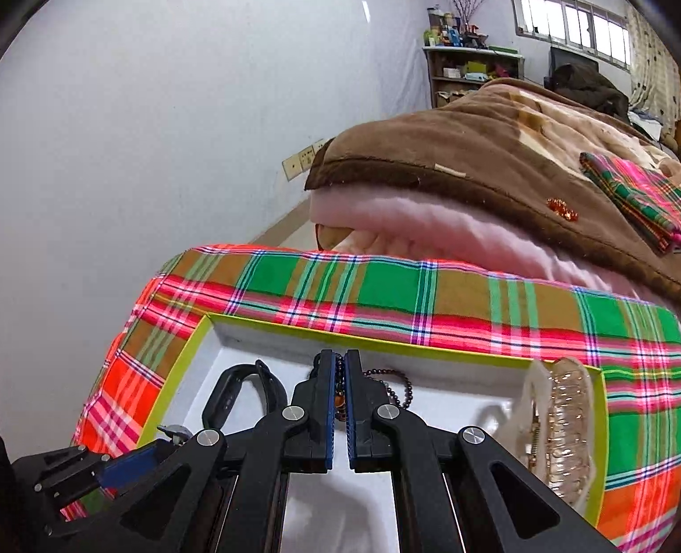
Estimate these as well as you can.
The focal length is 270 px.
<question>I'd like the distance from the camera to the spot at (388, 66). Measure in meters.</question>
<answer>1.243 m</answer>
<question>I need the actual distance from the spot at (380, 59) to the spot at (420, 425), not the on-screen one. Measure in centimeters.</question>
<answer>170.1 cm</answer>
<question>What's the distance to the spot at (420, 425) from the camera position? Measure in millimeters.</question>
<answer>67 mm</answer>
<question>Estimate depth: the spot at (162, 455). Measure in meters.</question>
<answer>0.113 m</answer>
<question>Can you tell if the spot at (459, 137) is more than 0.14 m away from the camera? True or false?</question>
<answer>True</answer>
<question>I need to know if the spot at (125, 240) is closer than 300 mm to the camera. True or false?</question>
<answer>False</answer>
